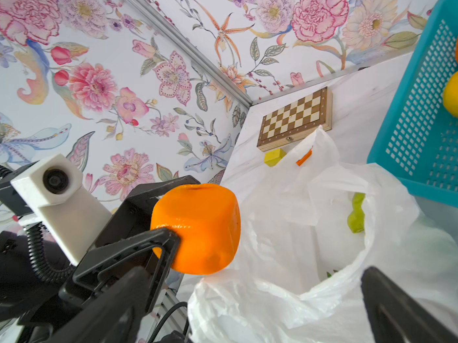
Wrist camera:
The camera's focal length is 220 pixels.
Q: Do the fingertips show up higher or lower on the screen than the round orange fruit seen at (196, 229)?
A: Lower
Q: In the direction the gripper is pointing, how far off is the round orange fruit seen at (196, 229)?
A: 2.2 inches
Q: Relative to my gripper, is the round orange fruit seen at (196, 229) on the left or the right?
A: Left
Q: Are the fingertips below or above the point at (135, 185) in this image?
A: Below
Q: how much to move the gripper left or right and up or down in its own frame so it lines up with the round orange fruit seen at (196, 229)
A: 1.5 inches left; 1.1 inches down
